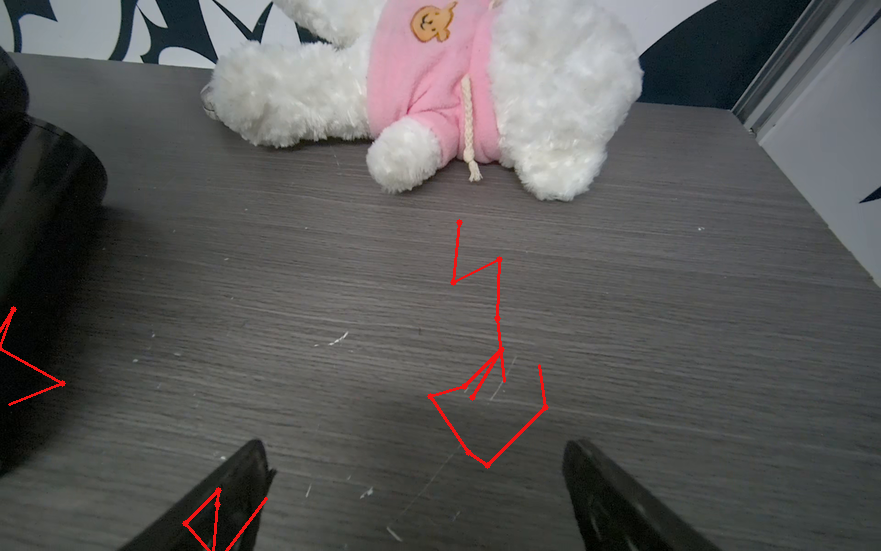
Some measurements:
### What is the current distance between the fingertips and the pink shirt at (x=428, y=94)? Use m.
0.211 meters

